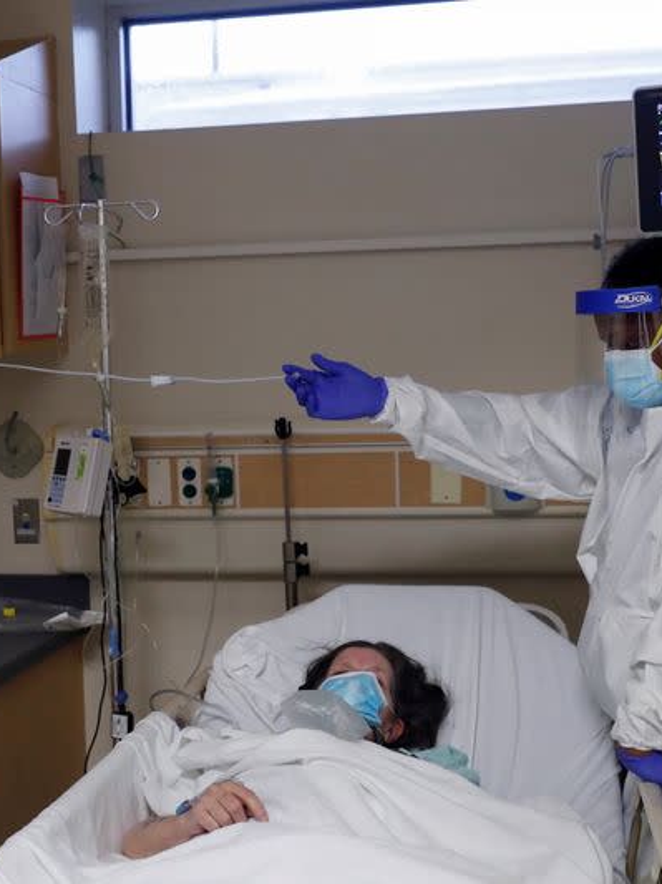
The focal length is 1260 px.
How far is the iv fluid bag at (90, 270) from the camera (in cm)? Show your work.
Edges: (87, 223), (92, 330)
Physical span ≈ 24.0 cm
Span in pixels = sqrt((92 - 87)^2 + (330 - 223)^2) = 107 px
Depth = focal length * physical span / span in pixels = 1260 * 24.0 / 107 = 282.6 cm
